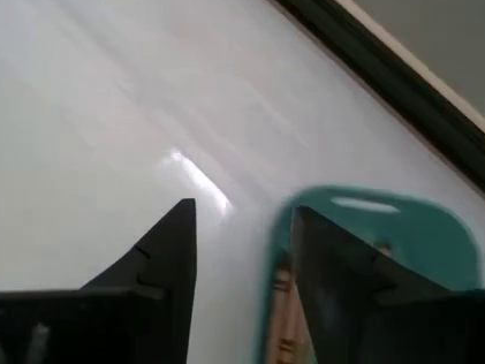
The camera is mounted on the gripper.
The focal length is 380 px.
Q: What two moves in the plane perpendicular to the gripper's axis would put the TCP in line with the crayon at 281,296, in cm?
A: Right: 3.0 cm / down: 9.7 cm
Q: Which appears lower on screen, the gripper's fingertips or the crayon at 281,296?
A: The crayon at 281,296
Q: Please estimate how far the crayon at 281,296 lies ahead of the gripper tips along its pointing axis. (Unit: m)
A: Around 0.081 m
